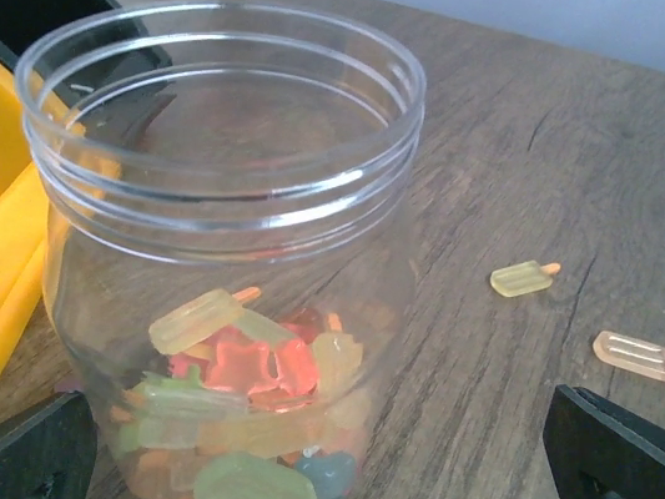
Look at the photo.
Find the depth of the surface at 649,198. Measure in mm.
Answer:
295
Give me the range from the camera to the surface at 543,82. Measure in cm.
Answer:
41.4
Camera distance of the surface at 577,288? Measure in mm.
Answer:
232
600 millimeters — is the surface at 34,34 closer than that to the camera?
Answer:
yes
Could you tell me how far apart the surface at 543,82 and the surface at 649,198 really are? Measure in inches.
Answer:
6.4
